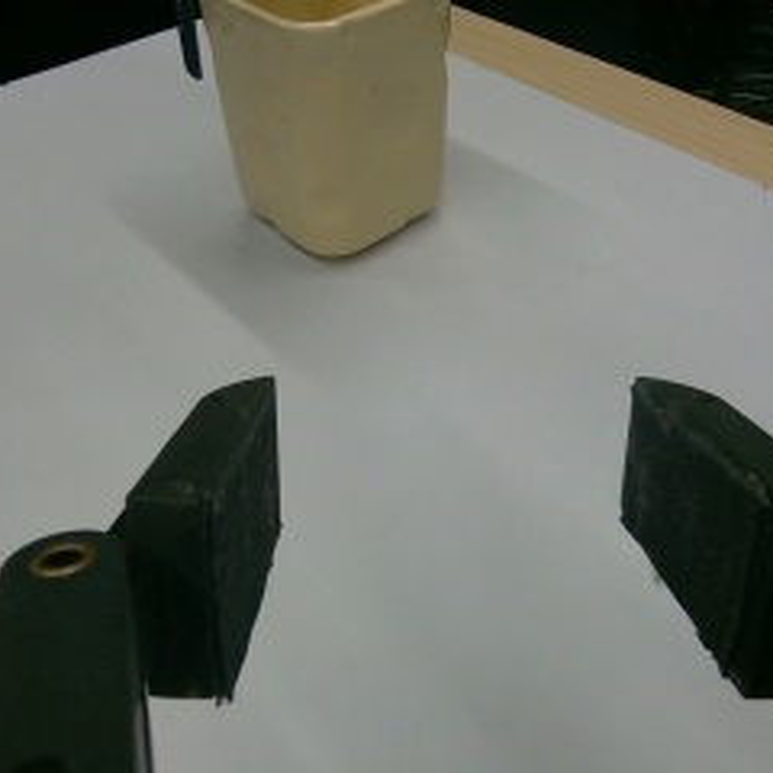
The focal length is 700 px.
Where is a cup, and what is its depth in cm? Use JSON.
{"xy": [333, 72], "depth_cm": 25.4}
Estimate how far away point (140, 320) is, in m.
0.304
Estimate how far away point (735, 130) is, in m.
0.438
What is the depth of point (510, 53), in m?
0.518
